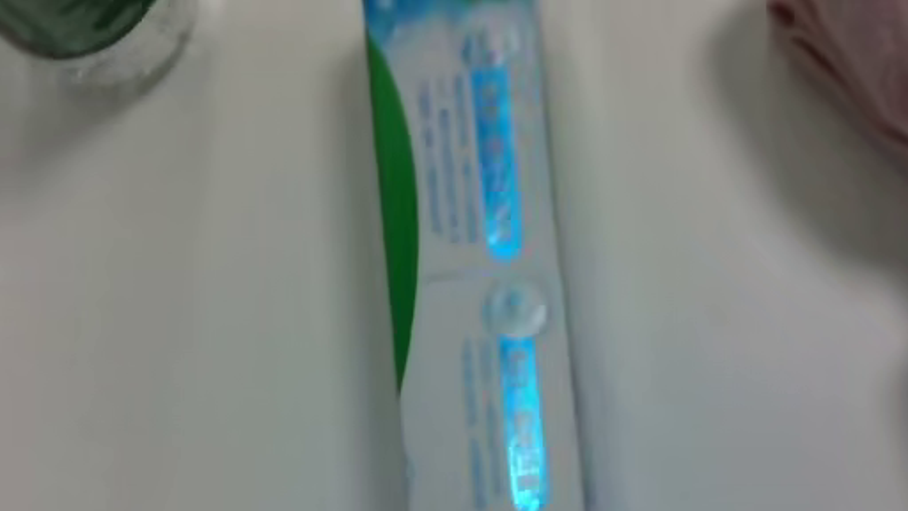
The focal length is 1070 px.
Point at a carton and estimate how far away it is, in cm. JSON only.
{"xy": [483, 403], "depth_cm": 26.8}
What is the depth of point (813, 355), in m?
0.298
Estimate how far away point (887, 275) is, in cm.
29.9
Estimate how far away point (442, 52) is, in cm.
28.1
